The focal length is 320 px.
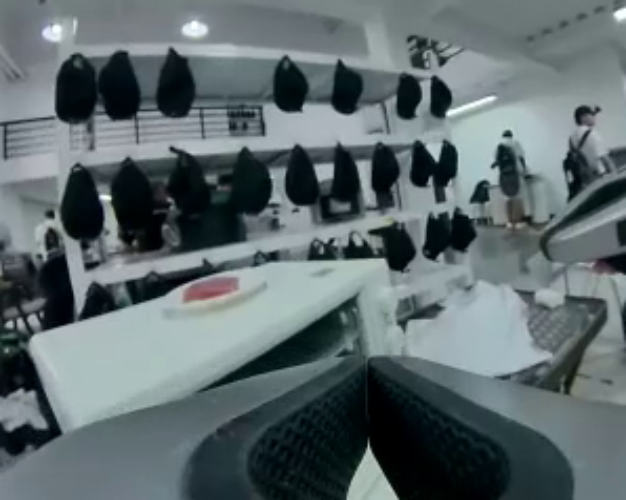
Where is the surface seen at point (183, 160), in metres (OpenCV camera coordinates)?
(-0.489, -0.321, 1.136)

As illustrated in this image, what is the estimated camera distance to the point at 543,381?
62.2 centimetres

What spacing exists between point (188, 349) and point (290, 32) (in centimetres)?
611.3

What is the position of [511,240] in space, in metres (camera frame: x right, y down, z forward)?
(2.826, -0.072, 4.030)

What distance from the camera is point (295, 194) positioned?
4.398 ft

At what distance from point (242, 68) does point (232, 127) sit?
17.338 ft

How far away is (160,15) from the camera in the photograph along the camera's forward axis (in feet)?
13.92

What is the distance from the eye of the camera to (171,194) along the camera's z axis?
112.4 centimetres

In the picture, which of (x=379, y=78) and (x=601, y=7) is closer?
(x=379, y=78)

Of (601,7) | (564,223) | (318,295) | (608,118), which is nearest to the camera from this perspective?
(564,223)

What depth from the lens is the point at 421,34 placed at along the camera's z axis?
234.4 centimetres

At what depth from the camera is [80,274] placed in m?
1.02

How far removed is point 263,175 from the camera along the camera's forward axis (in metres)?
1.21

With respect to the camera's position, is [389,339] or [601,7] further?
[601,7]

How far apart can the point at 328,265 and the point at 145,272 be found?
0.88 metres

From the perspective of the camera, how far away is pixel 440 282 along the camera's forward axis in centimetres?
177.7

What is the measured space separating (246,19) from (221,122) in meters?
2.10

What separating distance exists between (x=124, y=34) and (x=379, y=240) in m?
5.38

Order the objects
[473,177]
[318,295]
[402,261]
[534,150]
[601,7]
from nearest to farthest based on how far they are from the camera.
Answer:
[318,295] → [402,261] → [601,7] → [534,150] → [473,177]

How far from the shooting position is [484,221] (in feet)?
18.07

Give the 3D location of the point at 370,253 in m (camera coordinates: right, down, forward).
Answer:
(0.268, 0.018, 1.471)

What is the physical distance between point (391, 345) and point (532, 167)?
5.48 metres

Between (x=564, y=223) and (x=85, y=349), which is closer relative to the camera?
(x=564, y=223)
